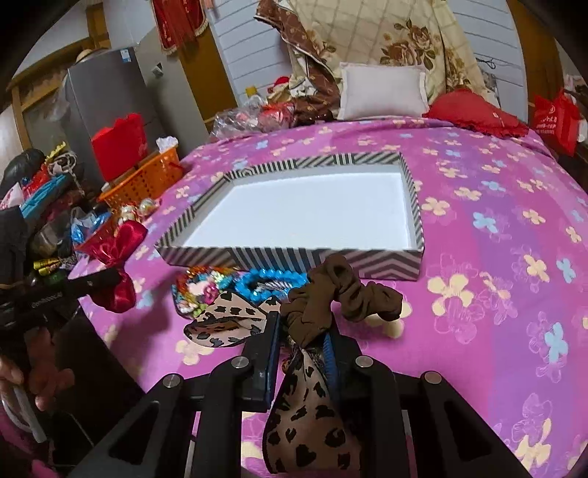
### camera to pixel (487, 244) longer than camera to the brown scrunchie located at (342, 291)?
yes

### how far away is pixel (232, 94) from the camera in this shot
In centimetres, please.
approx. 113.1 cm

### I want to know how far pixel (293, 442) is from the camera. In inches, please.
approx. 2.5 in

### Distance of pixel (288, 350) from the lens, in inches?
approx. 4.4 in

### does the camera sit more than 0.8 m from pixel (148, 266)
no

